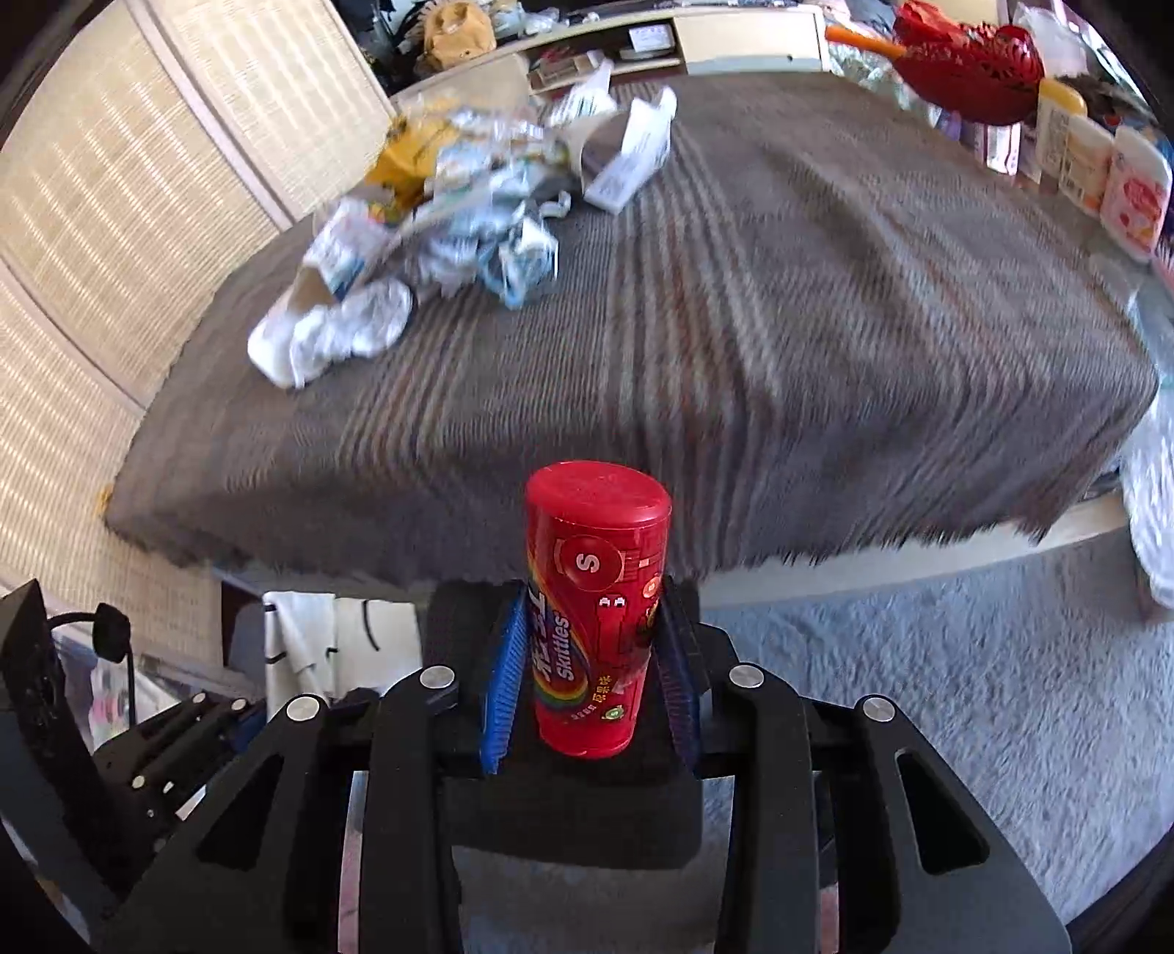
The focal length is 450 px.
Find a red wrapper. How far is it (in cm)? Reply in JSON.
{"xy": [596, 534], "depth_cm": 9.2}
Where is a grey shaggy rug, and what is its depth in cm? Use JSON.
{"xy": [952, 650], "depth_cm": 35.8}
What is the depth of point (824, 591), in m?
0.41
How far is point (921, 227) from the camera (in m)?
0.15
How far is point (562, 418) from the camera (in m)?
0.16
